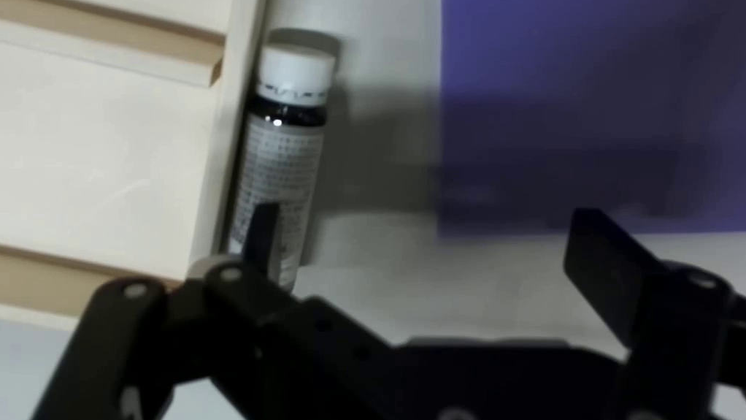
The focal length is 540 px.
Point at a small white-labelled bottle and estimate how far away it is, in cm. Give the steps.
Position in the image: (284, 122)
Edges: (241, 159), (317, 171)
Span in the image = sqrt((317 - 241)^2 + (171 - 159)^2) = 77 px
Real span: about 2.3 cm
Depth = focal length * real span / span in the image = 540 * 2.3 / 77 = 16.1 cm
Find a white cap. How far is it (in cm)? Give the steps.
Position in the image: (297, 67)
Edges: (258, 68), (332, 82)
Span in the image = sqrt((332 - 258)^2 + (82 - 68)^2) = 75 px
Real span: about 2.1 cm
Depth = focal length * real span / span in the image = 540 * 2.1 / 75 = 15.1 cm
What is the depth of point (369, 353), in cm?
8.5
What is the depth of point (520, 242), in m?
0.18
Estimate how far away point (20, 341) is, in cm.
19.7
